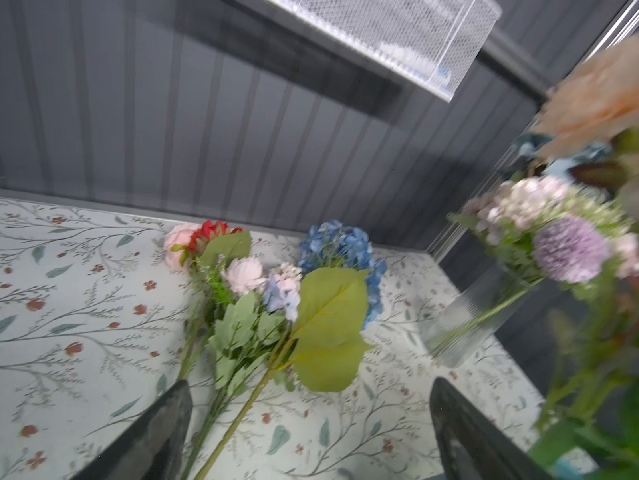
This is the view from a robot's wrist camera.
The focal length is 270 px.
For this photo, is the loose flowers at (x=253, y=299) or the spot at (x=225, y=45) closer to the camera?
The loose flowers at (x=253, y=299).

